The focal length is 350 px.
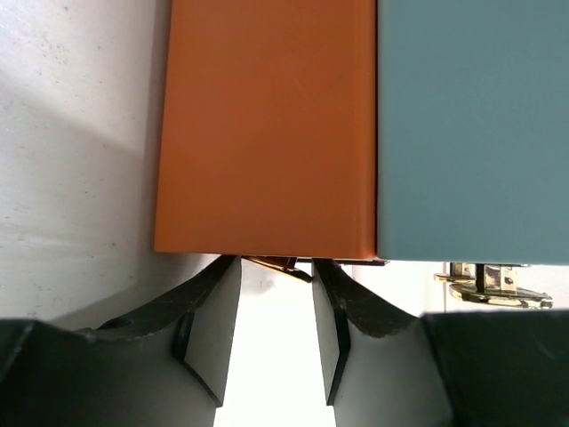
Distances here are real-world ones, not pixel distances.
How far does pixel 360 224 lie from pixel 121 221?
7.2 cm

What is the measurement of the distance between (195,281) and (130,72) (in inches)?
2.74

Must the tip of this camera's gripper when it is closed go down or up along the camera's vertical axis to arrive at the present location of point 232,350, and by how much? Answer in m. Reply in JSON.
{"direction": "down", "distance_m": 0.051}

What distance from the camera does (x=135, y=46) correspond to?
112 millimetres

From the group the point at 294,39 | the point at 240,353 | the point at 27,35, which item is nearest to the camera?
the point at 27,35

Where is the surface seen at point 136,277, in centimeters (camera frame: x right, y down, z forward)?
(-4.9, 1.9, 11.2)

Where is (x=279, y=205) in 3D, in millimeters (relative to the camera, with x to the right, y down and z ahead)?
(-2, -4, 99)

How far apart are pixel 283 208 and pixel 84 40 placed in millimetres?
71

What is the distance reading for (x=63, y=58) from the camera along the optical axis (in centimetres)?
8.8

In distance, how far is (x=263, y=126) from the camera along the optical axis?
10.3cm

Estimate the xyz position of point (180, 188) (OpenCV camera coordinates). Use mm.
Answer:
(-34, -10, 111)

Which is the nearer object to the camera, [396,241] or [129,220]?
[396,241]

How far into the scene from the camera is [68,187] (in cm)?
9.0

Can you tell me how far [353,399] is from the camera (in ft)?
0.218

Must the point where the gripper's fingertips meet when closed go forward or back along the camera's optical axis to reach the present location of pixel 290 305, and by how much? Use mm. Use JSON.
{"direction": "forward", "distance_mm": 114}

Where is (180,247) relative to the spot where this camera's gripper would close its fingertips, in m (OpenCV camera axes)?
(-0.028, -0.007, -0.039)

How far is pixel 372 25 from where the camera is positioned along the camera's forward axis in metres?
0.097

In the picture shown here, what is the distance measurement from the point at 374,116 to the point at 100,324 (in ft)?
0.319

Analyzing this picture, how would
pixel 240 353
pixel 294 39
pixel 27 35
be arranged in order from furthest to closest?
pixel 240 353 > pixel 294 39 > pixel 27 35

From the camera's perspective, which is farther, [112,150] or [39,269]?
[112,150]

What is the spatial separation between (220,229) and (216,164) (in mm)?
20

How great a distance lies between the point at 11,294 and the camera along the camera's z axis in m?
0.076

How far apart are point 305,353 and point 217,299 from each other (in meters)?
0.218

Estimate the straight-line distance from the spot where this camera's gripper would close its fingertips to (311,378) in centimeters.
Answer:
21.4

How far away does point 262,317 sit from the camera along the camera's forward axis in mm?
212

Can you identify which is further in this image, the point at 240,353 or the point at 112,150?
the point at 240,353

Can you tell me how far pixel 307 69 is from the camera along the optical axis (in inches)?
3.96
